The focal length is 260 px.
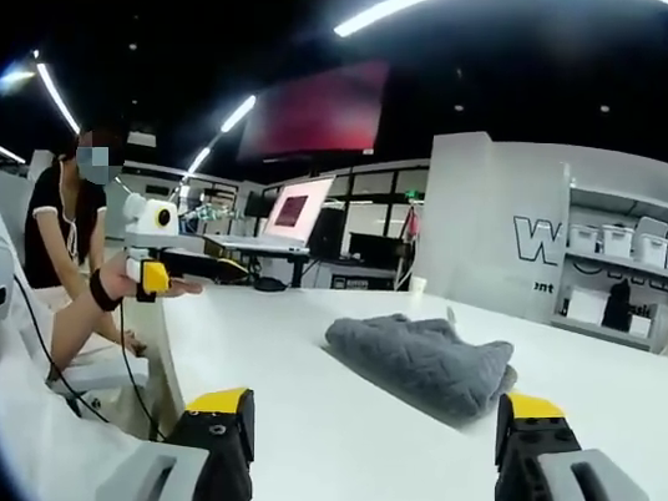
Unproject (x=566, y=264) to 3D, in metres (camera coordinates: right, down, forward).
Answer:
(2.244, 0.082, 1.824)

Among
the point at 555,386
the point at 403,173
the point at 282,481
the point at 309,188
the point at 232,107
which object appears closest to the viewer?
the point at 282,481

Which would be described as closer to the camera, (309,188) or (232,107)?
(309,188)

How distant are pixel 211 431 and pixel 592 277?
2.933 meters

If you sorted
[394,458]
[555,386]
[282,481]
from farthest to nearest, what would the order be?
[555,386] → [394,458] → [282,481]

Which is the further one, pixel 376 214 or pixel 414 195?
pixel 376 214

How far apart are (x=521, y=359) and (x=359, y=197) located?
4384 millimetres

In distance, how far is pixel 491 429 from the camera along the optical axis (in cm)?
18.4

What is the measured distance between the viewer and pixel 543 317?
76.98 inches

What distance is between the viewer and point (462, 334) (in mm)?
555

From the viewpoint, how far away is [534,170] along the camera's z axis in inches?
85.66

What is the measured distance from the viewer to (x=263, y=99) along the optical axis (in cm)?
94.0

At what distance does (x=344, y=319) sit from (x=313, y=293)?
422 millimetres

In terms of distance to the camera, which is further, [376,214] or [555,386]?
[376,214]

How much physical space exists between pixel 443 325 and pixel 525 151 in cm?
301.2

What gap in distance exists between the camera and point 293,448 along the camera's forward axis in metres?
0.156

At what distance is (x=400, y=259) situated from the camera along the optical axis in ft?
9.325

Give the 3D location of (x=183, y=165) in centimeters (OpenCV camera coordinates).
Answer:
(-358.1, -205.6, 525.9)

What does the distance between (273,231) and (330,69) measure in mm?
627

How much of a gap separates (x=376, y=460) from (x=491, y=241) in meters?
2.881

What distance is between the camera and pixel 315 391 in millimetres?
248

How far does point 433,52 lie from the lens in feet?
5.740

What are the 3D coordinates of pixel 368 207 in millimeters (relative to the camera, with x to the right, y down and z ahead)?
(577, -741, 4451)
